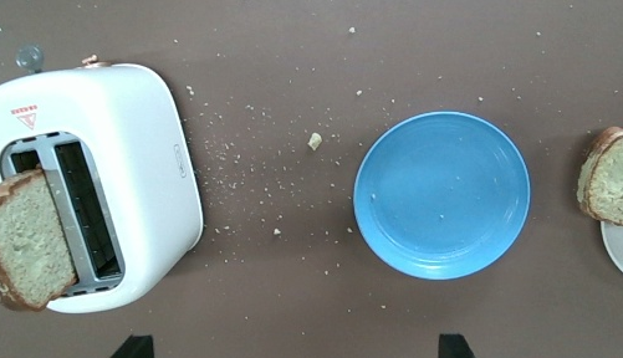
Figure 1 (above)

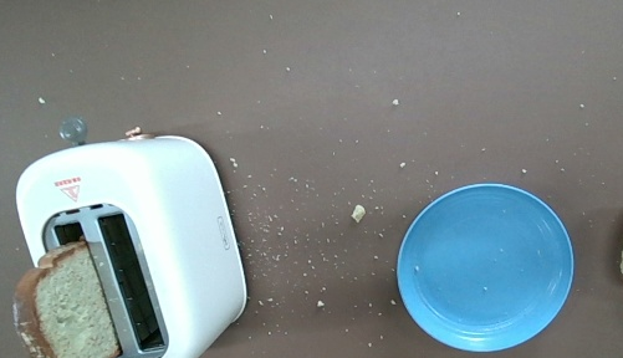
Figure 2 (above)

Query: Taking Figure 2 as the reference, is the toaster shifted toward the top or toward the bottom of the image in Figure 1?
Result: toward the top
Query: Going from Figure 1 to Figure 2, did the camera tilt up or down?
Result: up
